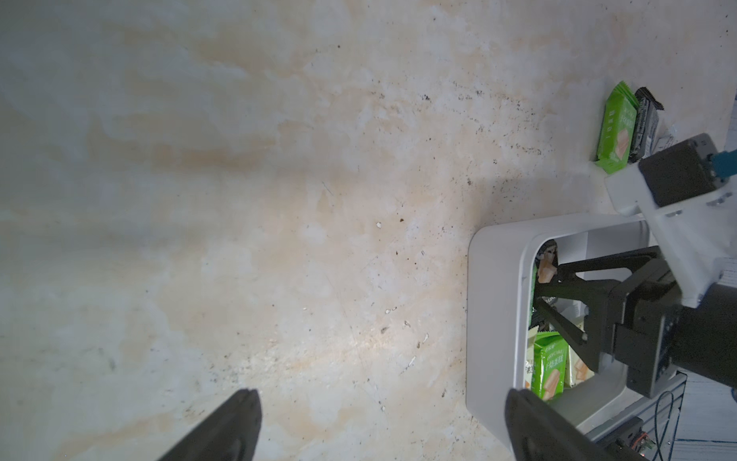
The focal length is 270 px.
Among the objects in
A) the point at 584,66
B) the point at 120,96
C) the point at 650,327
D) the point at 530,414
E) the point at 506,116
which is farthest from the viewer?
the point at 584,66

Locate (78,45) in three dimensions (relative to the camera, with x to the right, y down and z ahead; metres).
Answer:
(-0.128, -0.077, 0.121)

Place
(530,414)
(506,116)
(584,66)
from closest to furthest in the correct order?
1. (530,414)
2. (506,116)
3. (584,66)

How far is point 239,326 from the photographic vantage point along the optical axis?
16.3 cm

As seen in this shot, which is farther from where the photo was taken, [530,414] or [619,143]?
[619,143]

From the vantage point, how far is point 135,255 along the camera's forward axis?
0.138 meters

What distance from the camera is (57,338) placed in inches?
5.07

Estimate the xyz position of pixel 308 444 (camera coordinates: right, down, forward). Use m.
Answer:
(-0.044, 0.148, 0.194)

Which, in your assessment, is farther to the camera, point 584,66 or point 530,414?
point 584,66

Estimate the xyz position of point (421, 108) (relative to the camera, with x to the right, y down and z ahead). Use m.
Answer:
(0.039, -0.084, 0.198)

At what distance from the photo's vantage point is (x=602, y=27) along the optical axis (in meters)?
0.278

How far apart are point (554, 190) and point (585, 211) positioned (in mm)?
66

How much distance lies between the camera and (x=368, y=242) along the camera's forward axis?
194 mm

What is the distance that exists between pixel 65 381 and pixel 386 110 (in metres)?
0.228

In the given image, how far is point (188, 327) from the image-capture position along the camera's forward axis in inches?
5.97

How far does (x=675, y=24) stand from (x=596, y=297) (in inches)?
15.89

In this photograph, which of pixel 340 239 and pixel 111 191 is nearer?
pixel 111 191

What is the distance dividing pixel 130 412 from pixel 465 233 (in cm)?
25.0

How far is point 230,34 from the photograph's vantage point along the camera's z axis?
0.472 feet

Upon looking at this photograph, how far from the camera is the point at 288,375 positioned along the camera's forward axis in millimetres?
181

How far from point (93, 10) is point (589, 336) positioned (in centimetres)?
33.0

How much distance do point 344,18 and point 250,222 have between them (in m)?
0.131

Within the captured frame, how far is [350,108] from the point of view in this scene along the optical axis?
6.93 inches
